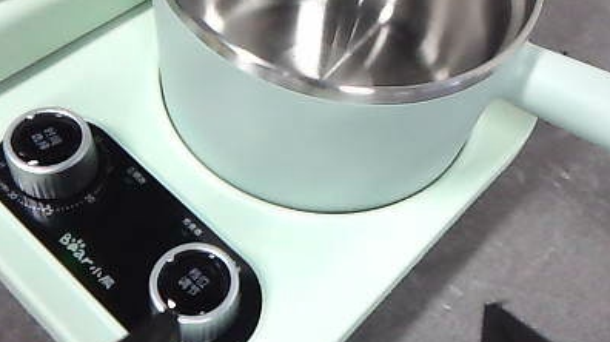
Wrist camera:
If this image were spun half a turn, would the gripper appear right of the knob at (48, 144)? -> no
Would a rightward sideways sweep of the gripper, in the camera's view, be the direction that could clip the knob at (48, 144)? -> no
